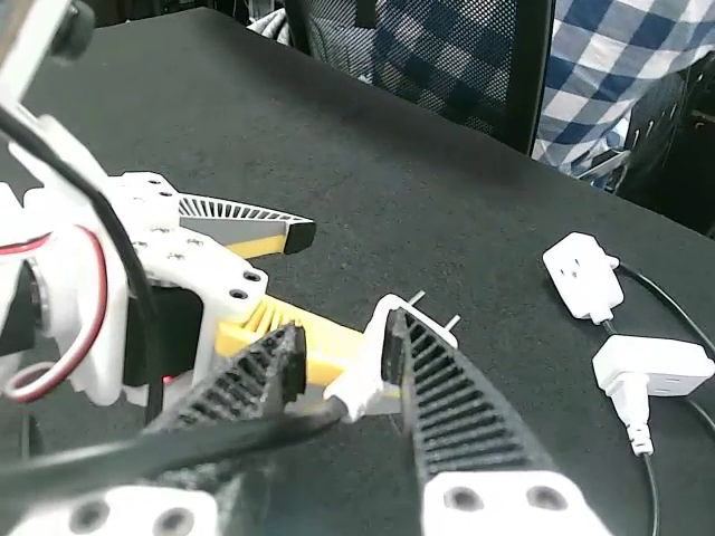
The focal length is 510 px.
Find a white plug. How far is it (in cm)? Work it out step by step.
Pixel: (579, 267)
Edge pixels: (567, 237), (611, 318)
Span in pixels = sqrt((611 - 567)^2 + (318 - 237)^2) = 92 px
Actual span: about 5.4 cm
Distance = focal length * actual span / span in pixels = 510 * 5.4 / 92 = 29.9 cm
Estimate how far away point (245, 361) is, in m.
0.11
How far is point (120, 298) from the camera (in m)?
0.13
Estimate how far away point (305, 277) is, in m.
0.31
